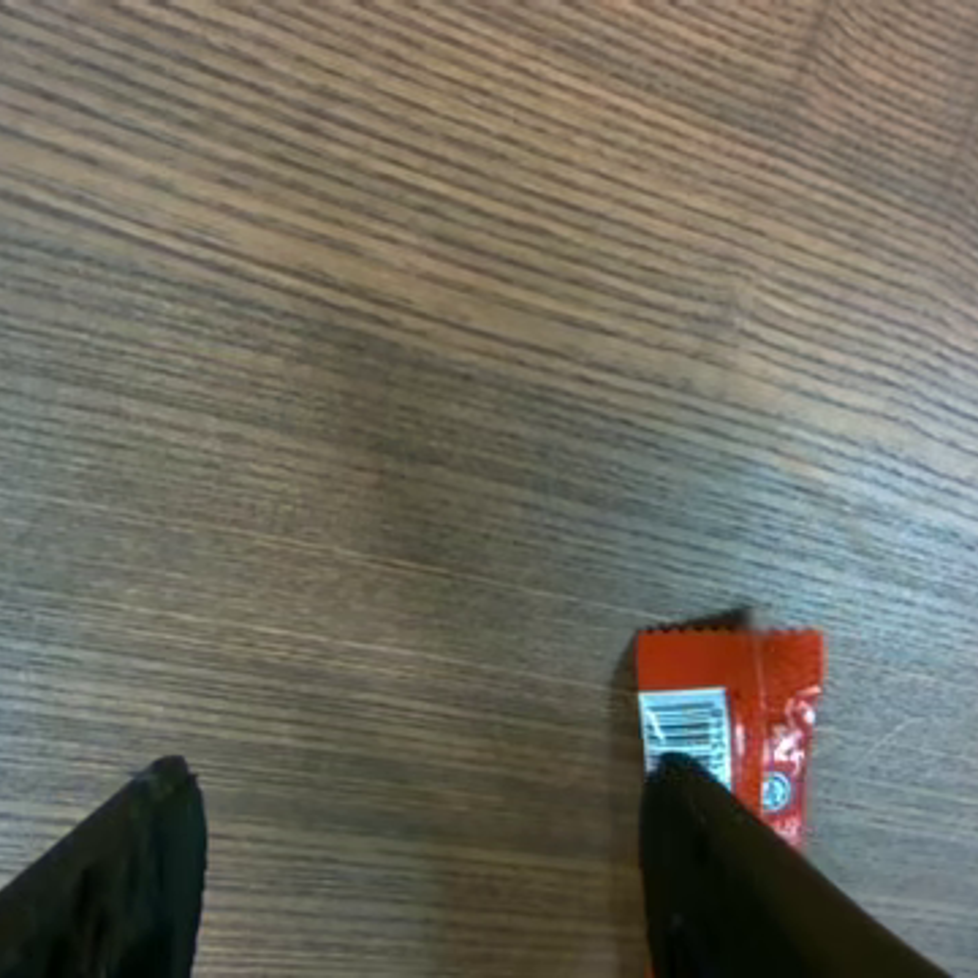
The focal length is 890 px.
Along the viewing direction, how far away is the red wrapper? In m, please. approximately 0.161 meters
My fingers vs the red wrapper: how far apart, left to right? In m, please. right 0.055 meters
